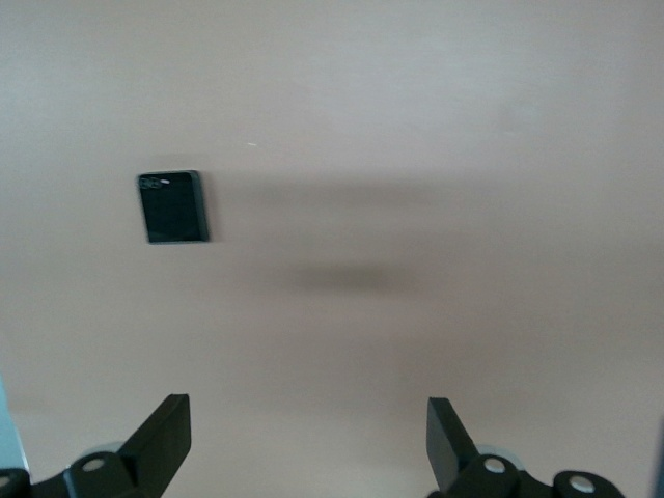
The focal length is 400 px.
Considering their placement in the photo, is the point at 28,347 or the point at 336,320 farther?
the point at 28,347

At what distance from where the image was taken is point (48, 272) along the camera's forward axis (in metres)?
0.514

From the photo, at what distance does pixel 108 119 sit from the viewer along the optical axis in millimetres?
446

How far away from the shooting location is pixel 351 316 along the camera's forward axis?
0.487 meters

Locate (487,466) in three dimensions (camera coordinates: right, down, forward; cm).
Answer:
(3.9, 5.5, 10.3)

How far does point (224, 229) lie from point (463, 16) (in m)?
0.333

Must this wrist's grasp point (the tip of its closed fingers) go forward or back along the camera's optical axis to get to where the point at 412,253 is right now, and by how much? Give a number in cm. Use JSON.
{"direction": "forward", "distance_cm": 29.1}

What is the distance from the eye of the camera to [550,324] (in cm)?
46.3

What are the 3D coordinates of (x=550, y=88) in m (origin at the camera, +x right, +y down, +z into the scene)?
(0.210, -0.161, 0.390)

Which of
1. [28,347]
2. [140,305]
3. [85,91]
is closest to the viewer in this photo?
[85,91]

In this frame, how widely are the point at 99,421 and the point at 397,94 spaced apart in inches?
23.65

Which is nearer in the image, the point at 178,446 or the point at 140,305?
the point at 178,446

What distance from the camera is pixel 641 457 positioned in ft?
1.651

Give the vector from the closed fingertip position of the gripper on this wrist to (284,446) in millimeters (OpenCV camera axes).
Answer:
(-60, 207, 394)

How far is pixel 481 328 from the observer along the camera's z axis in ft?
1.554

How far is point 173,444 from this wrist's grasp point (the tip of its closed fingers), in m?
0.053

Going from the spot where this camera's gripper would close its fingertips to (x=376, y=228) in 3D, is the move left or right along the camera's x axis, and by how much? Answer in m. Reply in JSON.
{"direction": "right", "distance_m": 0.056}

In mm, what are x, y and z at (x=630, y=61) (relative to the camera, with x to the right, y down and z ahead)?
(278, -181, 375)

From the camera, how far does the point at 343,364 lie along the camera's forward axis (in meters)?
0.508

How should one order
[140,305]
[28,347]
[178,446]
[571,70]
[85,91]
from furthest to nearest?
[28,347], [140,305], [85,91], [571,70], [178,446]

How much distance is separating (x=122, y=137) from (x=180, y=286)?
18.5cm

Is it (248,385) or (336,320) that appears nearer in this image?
(336,320)

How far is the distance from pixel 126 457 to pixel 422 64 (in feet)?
1.314

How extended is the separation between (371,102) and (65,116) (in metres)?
0.344

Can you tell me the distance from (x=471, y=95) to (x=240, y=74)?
23.7 cm

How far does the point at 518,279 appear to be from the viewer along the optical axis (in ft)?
1.479

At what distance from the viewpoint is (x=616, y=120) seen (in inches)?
15.42
